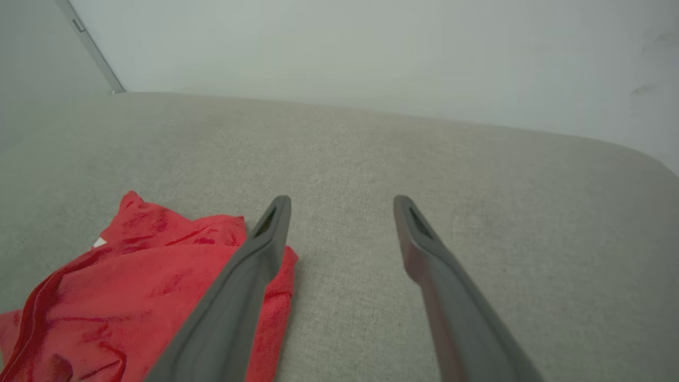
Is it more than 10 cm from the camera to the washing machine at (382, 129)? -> I can't see the washing machine here.
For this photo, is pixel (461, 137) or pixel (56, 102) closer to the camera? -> Pixel (461, 137)
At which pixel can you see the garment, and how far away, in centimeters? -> (133, 287), 19.7 cm
